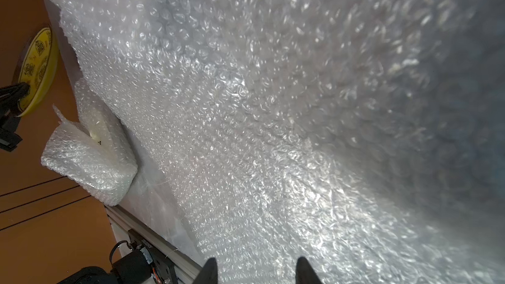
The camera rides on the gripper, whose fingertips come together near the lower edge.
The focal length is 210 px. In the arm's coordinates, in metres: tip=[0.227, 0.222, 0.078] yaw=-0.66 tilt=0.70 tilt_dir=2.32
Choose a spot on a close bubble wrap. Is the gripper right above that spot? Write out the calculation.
Close bubble wrap: pixel (339, 109)
Going straight down, the gripper lands at: (322, 201)
Error right in the picture ~ 0.005 m
Error up in the picture ~ 0.062 m
Picture right, in the arm's axes = (cos(yaw), sin(yaw)) = (cos(-0.66), sin(-0.66)) = (0.790, -0.613)
Picture up, in the arm's axes = (-sin(yaw), cos(yaw)) = (0.613, 0.790)
Move = error right * picture right + error up * picture up = 0.005 * (0.790, -0.613) + 0.062 * (0.613, 0.790) = (0.042, 0.046) m
New position = tip + move = (0.227, 0.222) + (0.042, 0.046) = (0.269, 0.268) m
Distance to move = sqrt(0.042**2 + 0.046**2) = 0.062 m
Lined up (within 0.02 m)? 0.062 >= 0.02, so no
